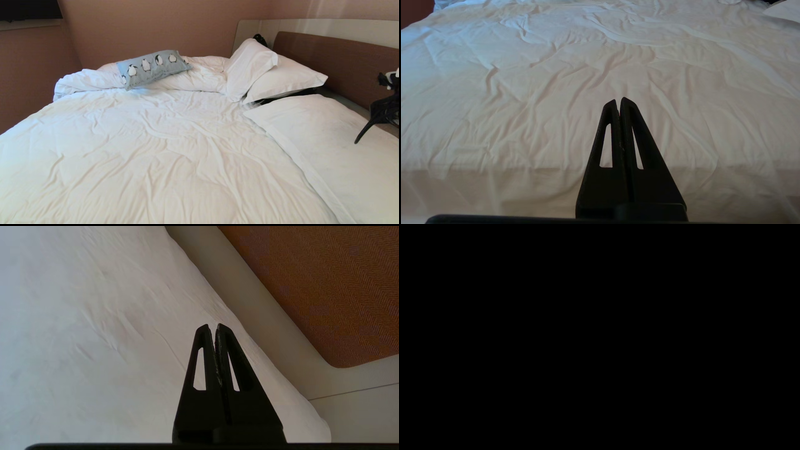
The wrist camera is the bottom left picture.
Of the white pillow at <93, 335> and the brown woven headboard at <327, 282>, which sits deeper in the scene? brown woven headboard
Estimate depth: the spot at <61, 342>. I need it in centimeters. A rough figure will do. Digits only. 17
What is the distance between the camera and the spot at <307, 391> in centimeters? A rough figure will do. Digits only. 51
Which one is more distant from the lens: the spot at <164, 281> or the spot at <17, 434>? spot at <164, 281>
